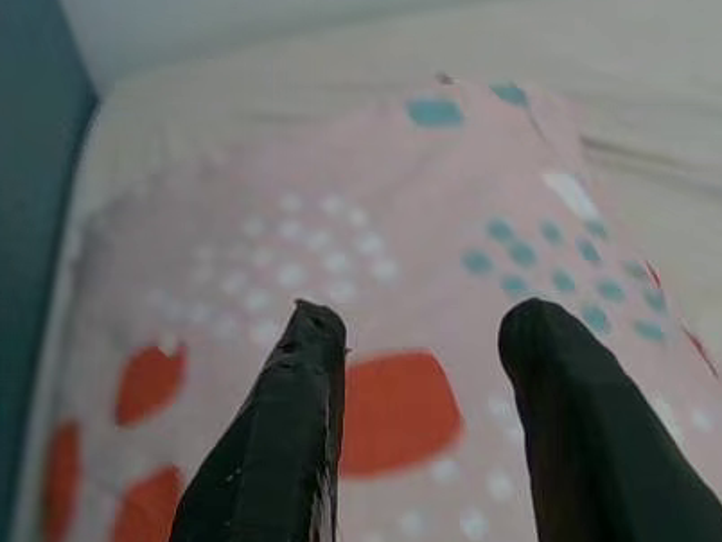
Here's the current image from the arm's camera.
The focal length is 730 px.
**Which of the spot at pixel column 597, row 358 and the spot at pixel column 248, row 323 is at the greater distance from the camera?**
the spot at pixel column 248, row 323

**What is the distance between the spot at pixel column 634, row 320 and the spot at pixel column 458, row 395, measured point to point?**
10.1 cm

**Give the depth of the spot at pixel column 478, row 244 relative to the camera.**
35.4 cm

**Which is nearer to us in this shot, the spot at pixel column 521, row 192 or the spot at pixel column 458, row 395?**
the spot at pixel column 458, row 395

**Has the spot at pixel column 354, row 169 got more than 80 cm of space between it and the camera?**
no

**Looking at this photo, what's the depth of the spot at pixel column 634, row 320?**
32.7 cm

